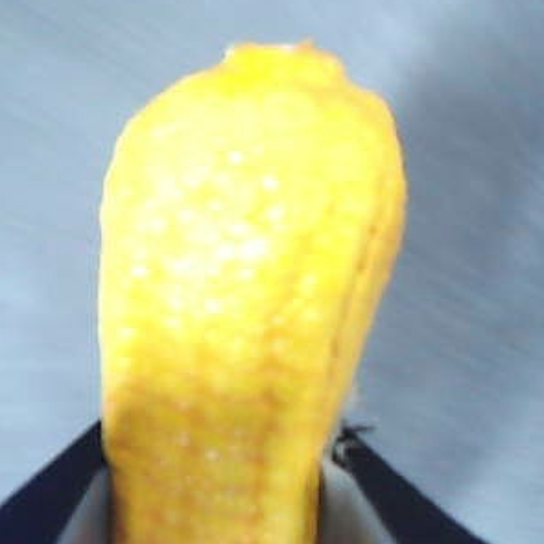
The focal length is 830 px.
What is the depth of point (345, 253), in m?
0.106
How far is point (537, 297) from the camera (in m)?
0.216
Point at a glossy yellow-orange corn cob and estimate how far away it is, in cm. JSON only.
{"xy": [255, 196], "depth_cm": 10.3}
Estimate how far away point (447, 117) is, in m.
0.217
